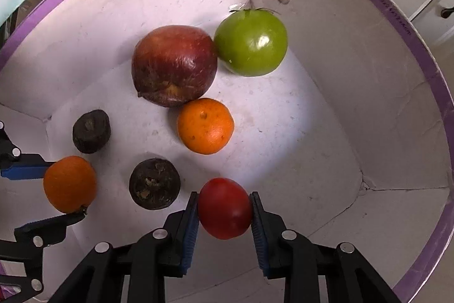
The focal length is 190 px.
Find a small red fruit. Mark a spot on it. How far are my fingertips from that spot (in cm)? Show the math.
Where the fingertips would meet: at (226, 204), depth ≈ 12.9 cm
Small red fruit: at (223, 205), depth ≈ 10.4 cm
Forward = object depth - fingertip depth = 10.4 - 12.9 = -2.5 cm
Right of the fingertips ≈ -0.1 cm
Down from the fingertips ≈ -0.7 cm
Distance = √(forward² + right² + down²) = √((-2.5)² + (-0.1)² + (-0.7)²) = 2.6 cm
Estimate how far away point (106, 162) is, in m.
0.17
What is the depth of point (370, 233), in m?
0.12
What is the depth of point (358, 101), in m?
0.14
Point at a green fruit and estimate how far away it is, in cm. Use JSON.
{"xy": [251, 38], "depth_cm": 13.2}
